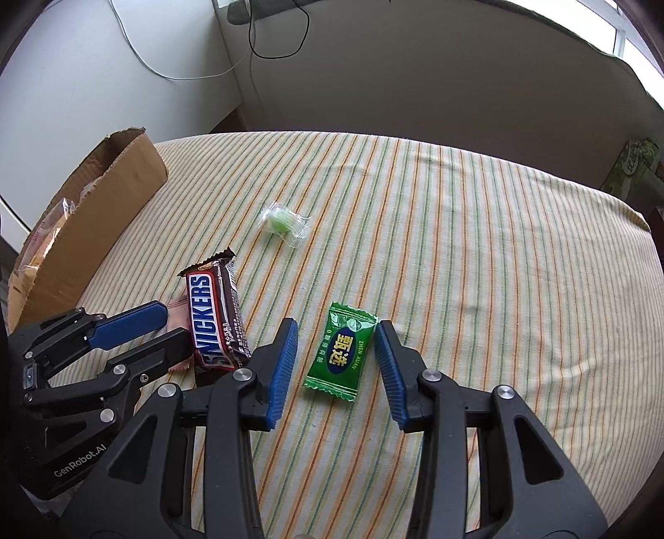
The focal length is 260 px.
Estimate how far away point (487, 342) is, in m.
0.113
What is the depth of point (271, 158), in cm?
20.8
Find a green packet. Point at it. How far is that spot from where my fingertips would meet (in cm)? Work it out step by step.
Where the fingertips would meet: pixel (335, 332), depth ≈ 12.9 cm
Green packet: pixel (335, 371), depth ≈ 11.1 cm
Ahead = object depth - fingertip depth = 11.1 - 12.9 = -1.8 cm
Right of the fingertips ≈ 0.0 cm
Down from the fingertips ≈ 1.4 cm
Total distance = sqrt(ahead^2 + right^2 + down^2) = sqrt((-1.8)^2 + 0.0^2 + 1.4^2) = 2.3 cm
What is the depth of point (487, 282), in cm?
13.0
